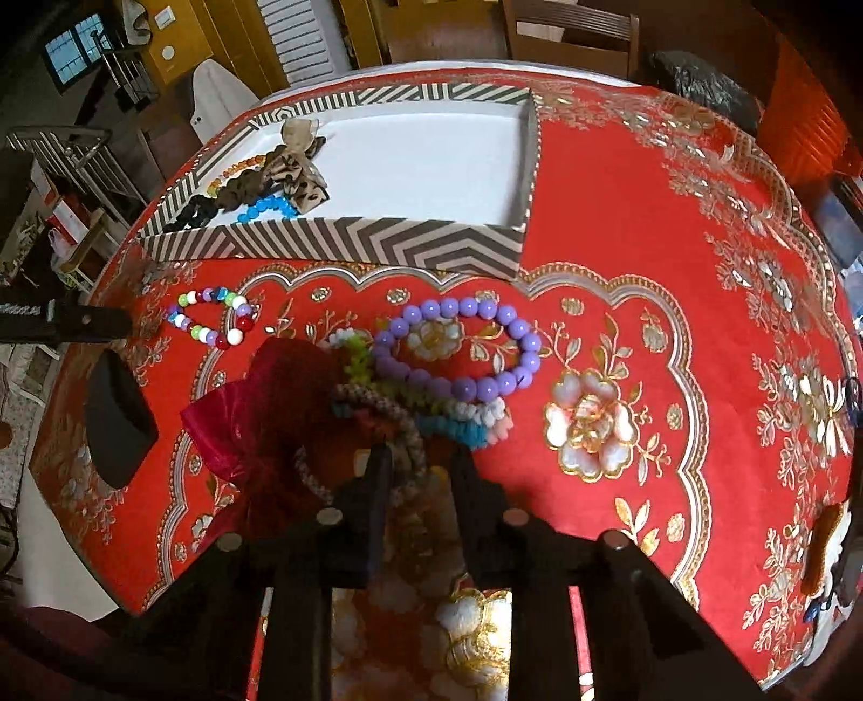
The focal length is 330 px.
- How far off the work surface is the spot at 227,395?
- 2.2 cm.
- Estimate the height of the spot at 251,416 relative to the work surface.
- 2.4 cm.
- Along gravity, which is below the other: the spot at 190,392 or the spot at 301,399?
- The spot at 190,392.
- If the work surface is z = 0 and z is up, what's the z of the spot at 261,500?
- 1.8 cm.
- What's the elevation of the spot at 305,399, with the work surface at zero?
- 2.3 cm.
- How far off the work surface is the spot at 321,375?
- 2.2 cm.
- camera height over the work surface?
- 13.6 cm.
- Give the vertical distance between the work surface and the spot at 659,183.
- 0.0 cm.
